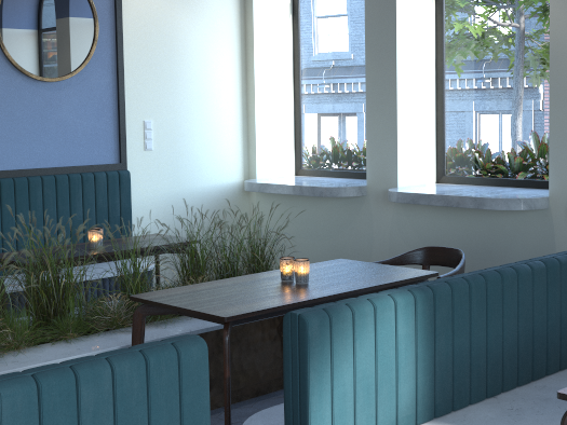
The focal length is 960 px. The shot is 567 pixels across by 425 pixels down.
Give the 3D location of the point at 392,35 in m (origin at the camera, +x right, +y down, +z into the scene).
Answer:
(0.82, -1.34, 7.19)

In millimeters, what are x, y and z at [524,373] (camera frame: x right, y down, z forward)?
(994, 666, 3969)

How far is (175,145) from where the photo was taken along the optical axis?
795cm

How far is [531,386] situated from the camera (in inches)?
156

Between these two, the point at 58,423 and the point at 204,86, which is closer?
the point at 58,423

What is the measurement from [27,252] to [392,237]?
3.32m

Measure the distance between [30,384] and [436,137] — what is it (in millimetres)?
5573

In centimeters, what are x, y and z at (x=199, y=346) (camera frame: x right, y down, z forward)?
(-24, 39, 278)

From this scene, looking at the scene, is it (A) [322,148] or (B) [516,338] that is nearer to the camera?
(B) [516,338]

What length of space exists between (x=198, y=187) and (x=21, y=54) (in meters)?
1.94

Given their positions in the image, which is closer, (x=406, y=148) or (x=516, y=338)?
(x=516, y=338)

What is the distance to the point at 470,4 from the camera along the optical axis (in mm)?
7252

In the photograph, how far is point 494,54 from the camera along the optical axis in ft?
23.4

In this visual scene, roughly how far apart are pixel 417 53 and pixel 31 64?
290 cm

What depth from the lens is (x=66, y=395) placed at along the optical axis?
8.13ft

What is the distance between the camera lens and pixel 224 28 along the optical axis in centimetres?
822

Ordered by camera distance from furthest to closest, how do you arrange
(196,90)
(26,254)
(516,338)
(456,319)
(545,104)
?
(196,90)
(545,104)
(26,254)
(516,338)
(456,319)

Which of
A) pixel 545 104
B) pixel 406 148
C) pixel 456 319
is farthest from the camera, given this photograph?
pixel 406 148

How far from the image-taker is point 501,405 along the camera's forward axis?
3731mm

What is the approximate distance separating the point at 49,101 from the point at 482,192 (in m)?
3.24

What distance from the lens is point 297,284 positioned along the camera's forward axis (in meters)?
4.69

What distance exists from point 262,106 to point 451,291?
5069 millimetres

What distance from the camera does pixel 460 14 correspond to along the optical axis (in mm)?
7324
